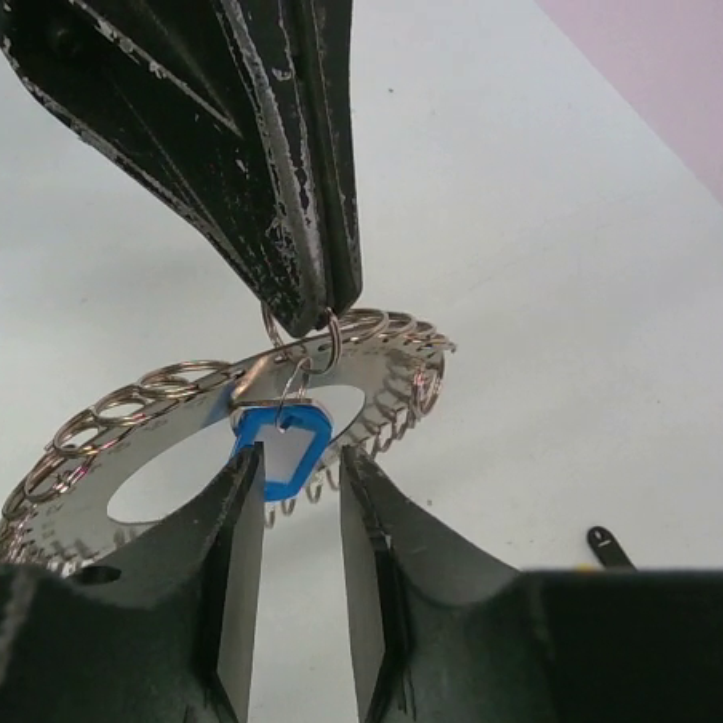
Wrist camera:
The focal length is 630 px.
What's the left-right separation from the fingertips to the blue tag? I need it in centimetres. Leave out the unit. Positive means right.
-0.2
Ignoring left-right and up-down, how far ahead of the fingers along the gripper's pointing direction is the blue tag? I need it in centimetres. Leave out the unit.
0.5
